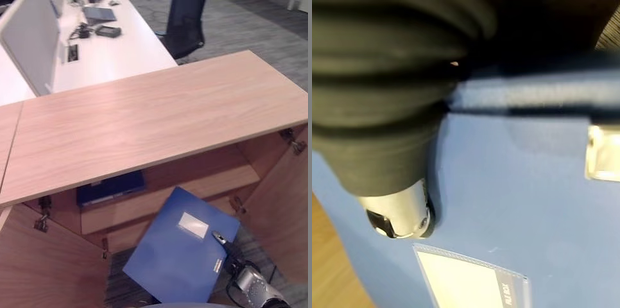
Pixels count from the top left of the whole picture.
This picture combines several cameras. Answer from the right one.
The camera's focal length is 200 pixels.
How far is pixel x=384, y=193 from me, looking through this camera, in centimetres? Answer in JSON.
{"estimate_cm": 9.4}
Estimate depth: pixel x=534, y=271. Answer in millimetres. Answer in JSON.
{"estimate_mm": 115}
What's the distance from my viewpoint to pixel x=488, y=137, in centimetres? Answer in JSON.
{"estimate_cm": 8.5}
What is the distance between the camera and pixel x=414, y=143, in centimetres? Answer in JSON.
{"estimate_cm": 8.0}
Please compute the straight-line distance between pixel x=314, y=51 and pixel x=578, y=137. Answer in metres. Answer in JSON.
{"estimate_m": 0.081}
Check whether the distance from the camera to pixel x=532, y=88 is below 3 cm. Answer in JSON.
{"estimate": false}
